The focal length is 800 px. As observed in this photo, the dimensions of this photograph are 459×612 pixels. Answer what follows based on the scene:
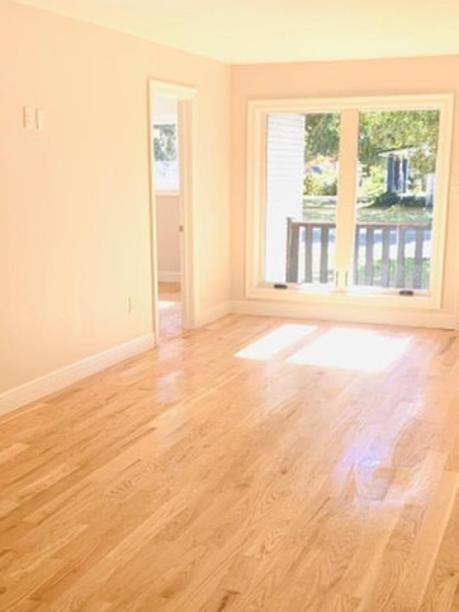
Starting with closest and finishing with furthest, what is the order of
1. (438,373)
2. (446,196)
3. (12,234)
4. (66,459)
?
(66,459), (12,234), (438,373), (446,196)

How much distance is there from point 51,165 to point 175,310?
126 inches

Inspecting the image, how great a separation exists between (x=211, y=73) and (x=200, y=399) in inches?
134

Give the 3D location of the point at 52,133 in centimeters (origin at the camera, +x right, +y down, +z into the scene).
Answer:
(-108, -105, 492)

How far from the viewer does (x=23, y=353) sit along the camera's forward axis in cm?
477

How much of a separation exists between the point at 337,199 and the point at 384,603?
17.1 ft

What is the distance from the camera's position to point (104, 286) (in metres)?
5.61

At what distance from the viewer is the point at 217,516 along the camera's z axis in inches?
129

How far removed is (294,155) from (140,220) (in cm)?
218

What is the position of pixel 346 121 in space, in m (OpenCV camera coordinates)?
(1.05, -1.64, 7.27)

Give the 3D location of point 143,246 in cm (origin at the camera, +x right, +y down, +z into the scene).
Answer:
(-66, -45, 611)

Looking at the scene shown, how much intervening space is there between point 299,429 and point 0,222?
2.04 metres

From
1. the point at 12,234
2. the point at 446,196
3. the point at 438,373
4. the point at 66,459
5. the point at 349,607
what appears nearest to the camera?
the point at 349,607

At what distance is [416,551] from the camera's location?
298 cm

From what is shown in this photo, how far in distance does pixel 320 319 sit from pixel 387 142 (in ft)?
5.58

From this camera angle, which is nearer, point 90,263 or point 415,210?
point 90,263

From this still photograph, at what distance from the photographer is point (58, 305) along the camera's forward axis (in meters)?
5.09

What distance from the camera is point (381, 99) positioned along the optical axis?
7.06m

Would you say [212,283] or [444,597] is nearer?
[444,597]

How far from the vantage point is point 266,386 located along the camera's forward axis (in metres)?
5.20

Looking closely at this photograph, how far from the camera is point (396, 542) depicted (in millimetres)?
3053

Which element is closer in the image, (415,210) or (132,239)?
(132,239)

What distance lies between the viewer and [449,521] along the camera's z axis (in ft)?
10.6
